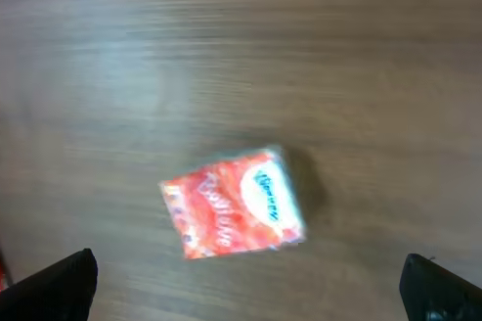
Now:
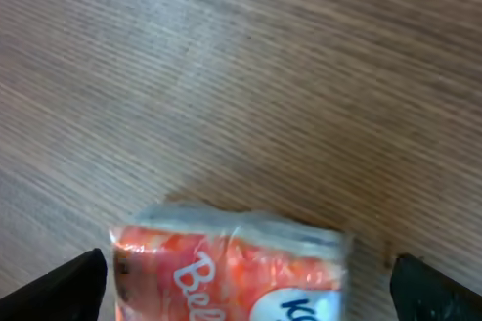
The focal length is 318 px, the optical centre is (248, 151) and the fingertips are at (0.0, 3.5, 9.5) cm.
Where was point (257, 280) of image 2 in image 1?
[236, 173]
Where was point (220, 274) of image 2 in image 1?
[219, 180]
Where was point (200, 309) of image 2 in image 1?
[215, 202]
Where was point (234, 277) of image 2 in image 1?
[226, 178]
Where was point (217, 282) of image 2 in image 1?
[219, 184]
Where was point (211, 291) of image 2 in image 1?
[218, 189]
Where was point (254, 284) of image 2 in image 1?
[236, 176]
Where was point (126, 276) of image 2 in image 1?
[175, 201]
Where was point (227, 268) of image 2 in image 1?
[221, 175]
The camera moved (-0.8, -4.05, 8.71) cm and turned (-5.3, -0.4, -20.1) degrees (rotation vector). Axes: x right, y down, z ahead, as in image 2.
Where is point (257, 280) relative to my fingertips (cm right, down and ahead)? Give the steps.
In image 1: (236, 173)
Lens distortion: small
Without the rotation = (236, 173) rotated by (5.3, 0.4, 20.1) degrees = (236, 139)
Shift in y = 139 − 280 = -141 px
Pixels from centre = 139 − 151 = -12 px
Depth = (focal length × move down − pixels from centre × move ahead) / shift = (318 × (-4.05) − (-12) × 8.71) / (-141) = (-1287.9 − (-104.52)) / (-141) = -1183.38 / (-141) = 8.4 cm
Right of the camera = (x − centre x) × depth / focal length = (257 − 248) × 8.4 / 318 = 0.2 cm
Down from the camera = (y − centre y) × depth / focal length = (280 − 151) × 8.4 / 318 = 3.4 cm
From the fingertips = (right, down, depth) − fingertips = (0.2, 3.4, 8.4) − (0.0, 3.5, 9.5) = (0.2, -0.1, -1.1) cm
Between the fingers? yes
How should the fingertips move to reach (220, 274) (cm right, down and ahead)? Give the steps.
In image 1: (219, 180)
Lens distortion: small
Without the rotation = (219, 180) rotated by (5.3, 0.4, 20.1) degrees = (218, 140)
Shift in y = 140 − 274 = -134 px
Pixels from centre = 140 − 151 = -11 px
Depth = (focal length × move down − pixels from centre × move ahead) / shift = (318 × (-4.05) − (-11) × 8.71) / (-134) = (-1287.9 − (-95.81)) / (-134) = -1192.09 / (-134) = 8.9 cm
Right of the camera = (x − centre x) × depth / focal length = (220 − 248) × 8.9 / 318 = -0.8 cm
Down from the camera = (y − centre y) × depth / focal length = (274 − 151) × 8.9 / 318 = 3.4 cm
From the fingertips = (right, down, depth) − fingertips = (-0.8, 3.4, 8.9) − (0.0, 3.5, 9.5) = (-0.8, -0.1, -0.6) cm
Between the fingers? yes
